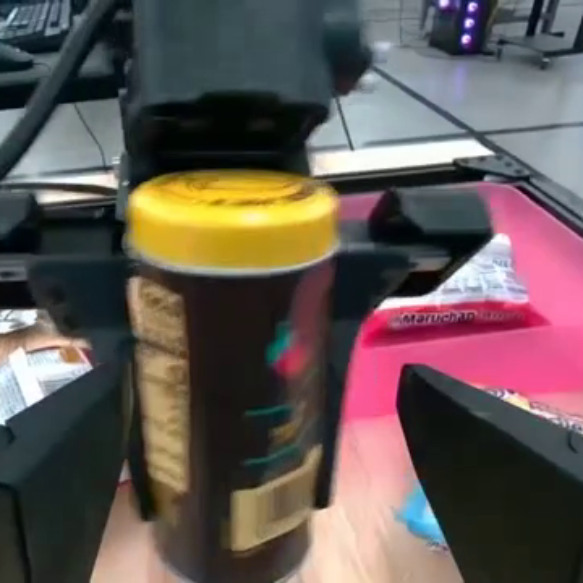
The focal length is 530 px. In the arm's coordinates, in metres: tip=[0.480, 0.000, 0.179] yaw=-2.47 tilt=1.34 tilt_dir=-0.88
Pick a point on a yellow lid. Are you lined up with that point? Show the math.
Yellow lid: at (234, 224)
Going straight down, the gripper lands at: (271, 495)
Gap right in the image: about -0.007 m
Gap up in the image: about 0.014 m
Image right, in the arm's axes = (cos(yaw), sin(yaw)) = (cos(-2.47), sin(-2.47)) = (-0.783, -0.622)
Image up, in the arm's axes = (-sin(yaw), cos(yaw)) = (0.622, -0.783)
Move = gap right * image right + gap up * image up = -0.007 * (-0.783, -0.622) + 0.014 * (0.622, -0.783) = (0.014, -0.007) m
Target = tip + move = (0.480, 0.000) + (0.014, -0.007) = (0.494, -0.007) m
Distance to move = sqrt(0.014^2 + (-0.007)^2) = 0.016 m
Lined up (within 0.02 m)? 0.016 < 0.02, so yes
